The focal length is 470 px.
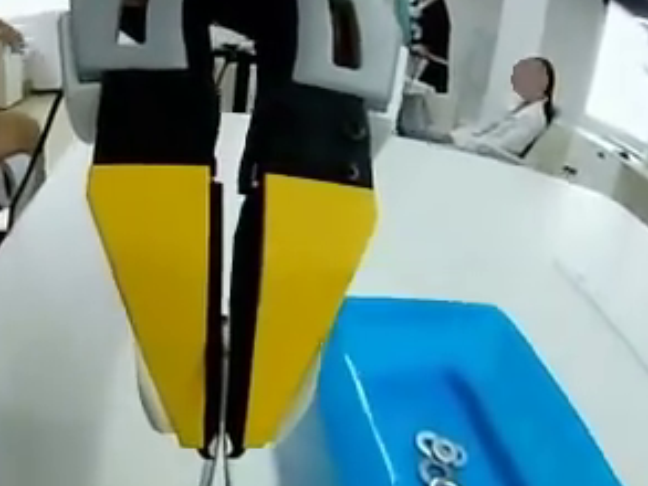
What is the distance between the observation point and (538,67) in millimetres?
2143

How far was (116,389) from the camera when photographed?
0.22 meters

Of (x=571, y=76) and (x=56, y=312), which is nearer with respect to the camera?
(x=56, y=312)

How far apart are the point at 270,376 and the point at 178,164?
0.04 meters

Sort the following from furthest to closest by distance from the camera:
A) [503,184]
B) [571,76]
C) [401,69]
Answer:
[571,76]
[503,184]
[401,69]

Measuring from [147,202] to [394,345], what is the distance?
0.21 meters

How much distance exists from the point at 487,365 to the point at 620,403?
16.3 centimetres

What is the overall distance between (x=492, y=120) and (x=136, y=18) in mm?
2578

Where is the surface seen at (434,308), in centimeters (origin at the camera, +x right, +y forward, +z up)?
(6.3, 25.6, -3.5)

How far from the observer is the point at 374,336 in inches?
9.89

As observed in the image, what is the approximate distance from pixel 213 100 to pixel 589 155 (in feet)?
11.62

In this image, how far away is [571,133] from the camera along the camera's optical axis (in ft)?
10.91

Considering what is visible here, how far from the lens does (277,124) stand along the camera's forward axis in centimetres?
8.6

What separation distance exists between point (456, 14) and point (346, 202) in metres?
4.67

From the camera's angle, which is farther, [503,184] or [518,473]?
[503,184]

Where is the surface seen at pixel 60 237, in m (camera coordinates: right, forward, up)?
(-0.212, 0.338, 0.010)

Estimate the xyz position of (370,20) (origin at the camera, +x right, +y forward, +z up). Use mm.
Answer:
(13, 103, 53)

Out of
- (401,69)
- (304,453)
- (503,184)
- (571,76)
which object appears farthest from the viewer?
(571,76)

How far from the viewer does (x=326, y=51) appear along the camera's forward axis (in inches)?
3.77

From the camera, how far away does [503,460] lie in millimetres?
226

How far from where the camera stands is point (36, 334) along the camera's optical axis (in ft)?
0.77

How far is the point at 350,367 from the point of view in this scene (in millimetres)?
205

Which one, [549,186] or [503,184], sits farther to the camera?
[549,186]
